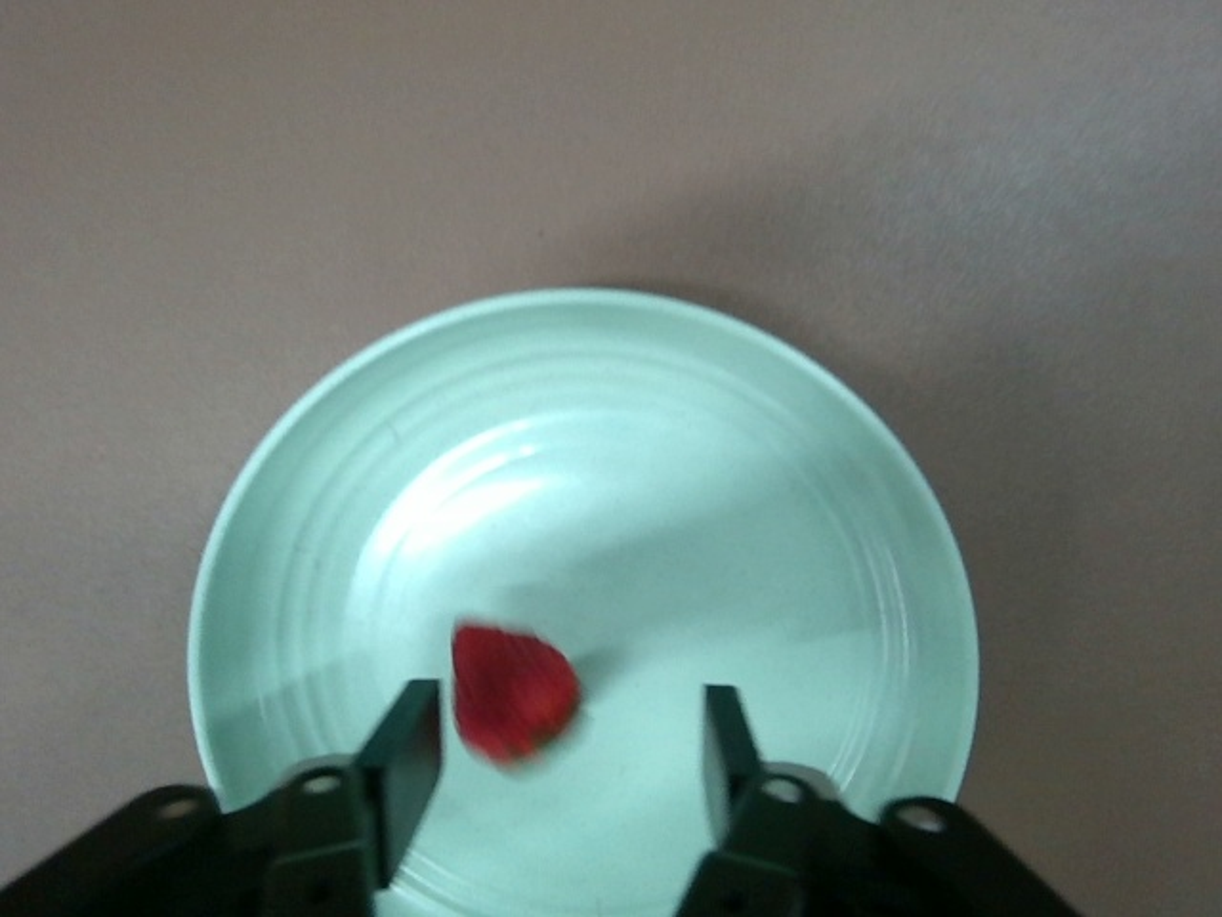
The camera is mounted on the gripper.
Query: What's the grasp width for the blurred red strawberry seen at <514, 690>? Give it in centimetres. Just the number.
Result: 3.1
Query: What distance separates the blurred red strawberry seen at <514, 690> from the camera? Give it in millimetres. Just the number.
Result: 173
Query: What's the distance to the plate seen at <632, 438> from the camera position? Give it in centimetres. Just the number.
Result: 19.7
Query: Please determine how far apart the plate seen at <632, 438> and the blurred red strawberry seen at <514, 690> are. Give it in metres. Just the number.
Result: 0.071
